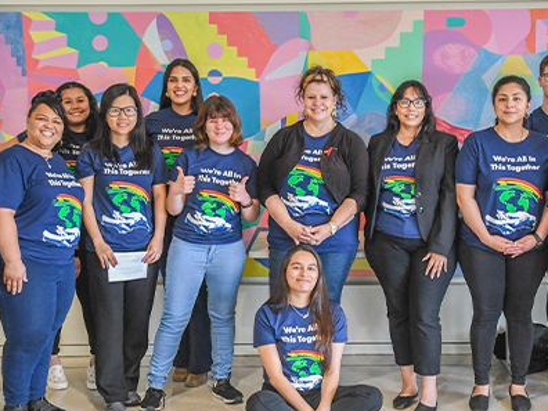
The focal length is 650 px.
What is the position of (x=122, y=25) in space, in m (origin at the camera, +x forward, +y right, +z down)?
(3.89, -0.87, -1.04)

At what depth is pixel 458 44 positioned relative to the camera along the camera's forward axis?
3.73 metres

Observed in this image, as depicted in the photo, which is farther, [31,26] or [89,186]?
[31,26]

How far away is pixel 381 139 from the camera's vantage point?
3.04 m

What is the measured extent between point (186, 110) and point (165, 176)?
0.44 m

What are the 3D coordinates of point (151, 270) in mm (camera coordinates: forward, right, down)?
(3096, -565, 303)

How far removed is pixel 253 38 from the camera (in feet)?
12.6

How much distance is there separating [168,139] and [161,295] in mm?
1096

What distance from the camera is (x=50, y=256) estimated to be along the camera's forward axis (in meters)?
2.83

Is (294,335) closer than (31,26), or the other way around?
(294,335)

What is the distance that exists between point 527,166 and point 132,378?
211 cm

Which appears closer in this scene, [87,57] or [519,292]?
[519,292]

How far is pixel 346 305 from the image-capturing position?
3.93 metres

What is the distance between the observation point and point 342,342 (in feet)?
9.07

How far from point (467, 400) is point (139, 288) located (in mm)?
1670

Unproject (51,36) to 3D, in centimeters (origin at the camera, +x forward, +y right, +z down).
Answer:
(393, -128, -98)

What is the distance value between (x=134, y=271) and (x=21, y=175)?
0.63 meters

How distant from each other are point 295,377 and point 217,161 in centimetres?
105

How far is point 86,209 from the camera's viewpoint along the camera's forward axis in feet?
9.76

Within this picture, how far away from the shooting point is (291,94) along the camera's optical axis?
12.7 ft

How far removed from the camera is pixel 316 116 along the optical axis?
3.00 meters
